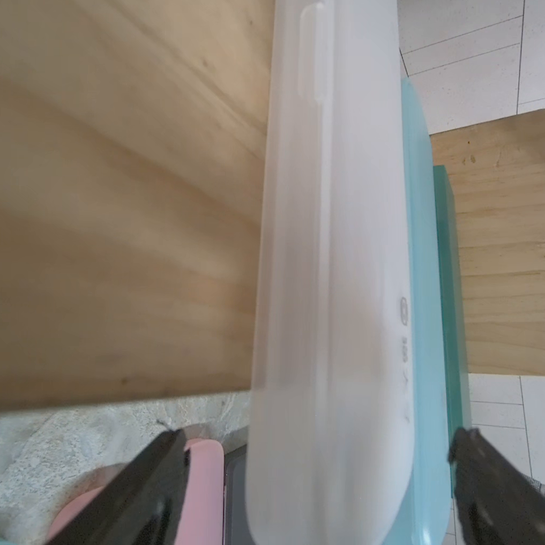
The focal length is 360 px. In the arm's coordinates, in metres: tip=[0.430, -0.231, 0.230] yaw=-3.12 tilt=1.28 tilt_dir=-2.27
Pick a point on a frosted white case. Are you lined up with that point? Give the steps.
Frosted white case: pixel (334, 180)
Where the gripper would land if lowered straight down: (322, 443)
Offset right in the image ≈ -0.026 m (measured parallel to the ground, though from here the point appears right of the landing spot)
Offset up in the image ≈ 0.058 m
Image right, in the arm's axes = (cos(yaw), sin(yaw)) = (cos(-3.12), sin(-3.12)) = (-1.000, -0.022)
Image up, in the arm's axes = (-sin(yaw), cos(yaw)) = (0.022, -1.000)
Move = offset right · image right + offset up · image up = -0.026 · (-1.000, -0.022) + 0.058 · (0.022, -1.000) = (0.027, -0.057) m
Target = tip + move = (0.430, -0.231) + (0.027, -0.057) = (0.457, -0.288) m
Distance to move = √(0.027² + (-0.057)²) = 0.063 m
Lined up (within 0.02 m)? 0.063 ≥ 0.02, so no
